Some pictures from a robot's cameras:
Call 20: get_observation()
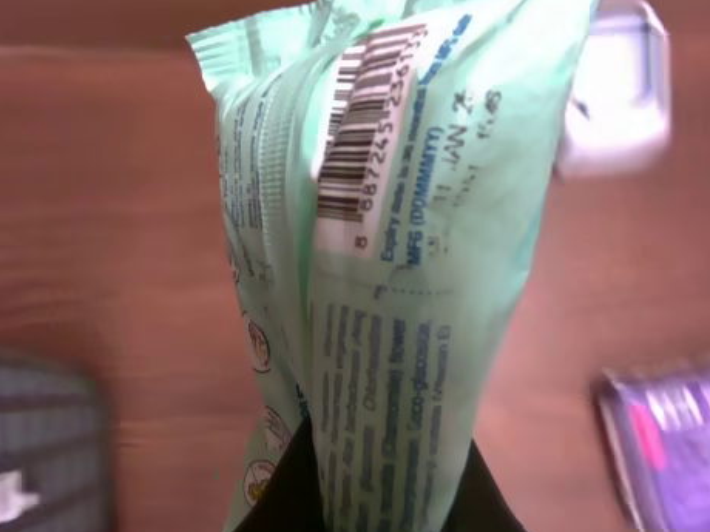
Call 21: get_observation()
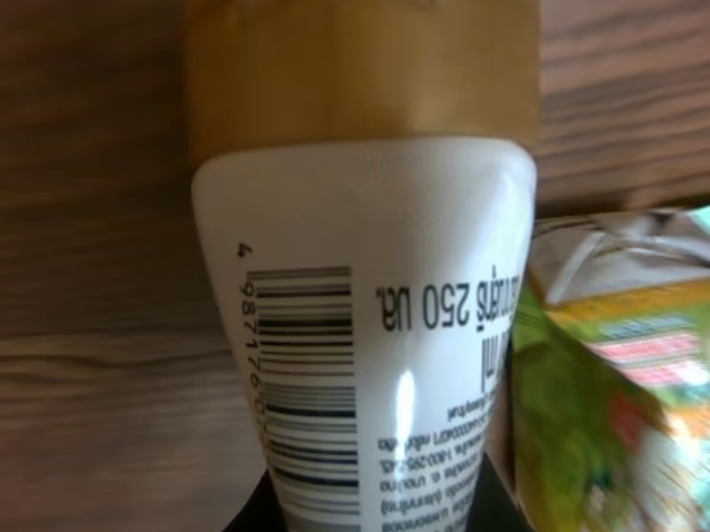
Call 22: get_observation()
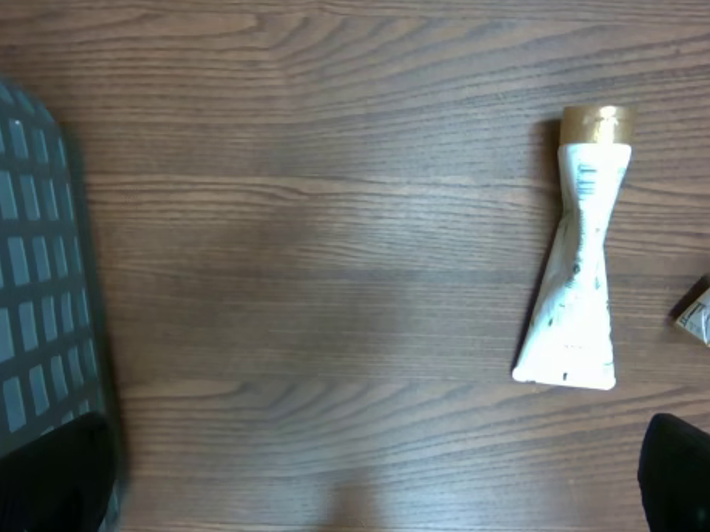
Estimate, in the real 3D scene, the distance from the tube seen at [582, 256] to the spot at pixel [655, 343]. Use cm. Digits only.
11.5
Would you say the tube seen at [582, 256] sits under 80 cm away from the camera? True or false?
true
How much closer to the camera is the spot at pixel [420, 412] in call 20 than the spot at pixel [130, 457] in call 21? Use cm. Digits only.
12.1
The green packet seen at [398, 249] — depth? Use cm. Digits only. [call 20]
6.1
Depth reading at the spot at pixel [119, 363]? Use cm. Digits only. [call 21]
16.7
